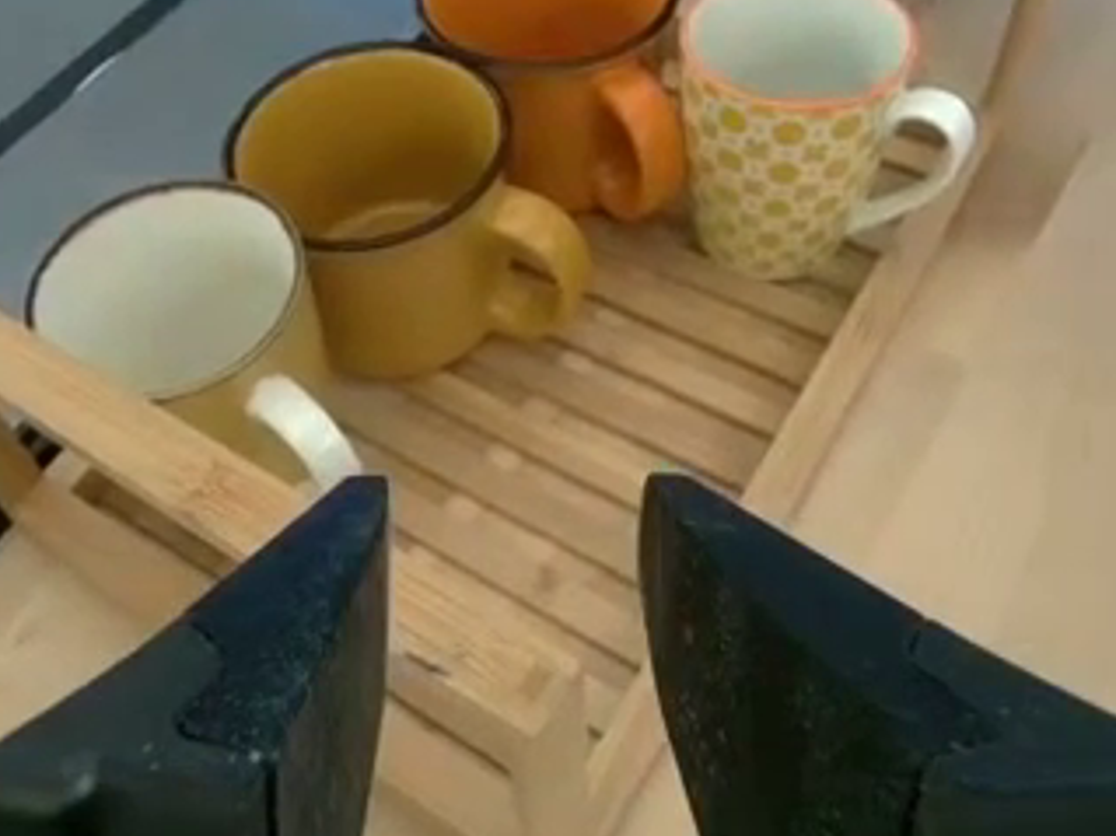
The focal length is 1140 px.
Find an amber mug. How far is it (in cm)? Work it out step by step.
Location: (369, 145)
Edge pixels: (323, 58), (479, 340)
Apparent size = sqrt((479 - 323)^2 + (340 - 58)^2) = 322 px
True size: about 13.3 cm
Distance = focal length * true size / apparent size = 1140 * 13.3 / 322 = 47.1 cm
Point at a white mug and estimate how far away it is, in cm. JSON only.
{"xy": [173, 302], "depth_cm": 37.6}
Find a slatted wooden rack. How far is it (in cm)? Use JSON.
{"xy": [701, 376], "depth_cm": 46.5}
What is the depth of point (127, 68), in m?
2.16
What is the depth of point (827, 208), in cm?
44.8
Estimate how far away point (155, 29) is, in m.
2.22
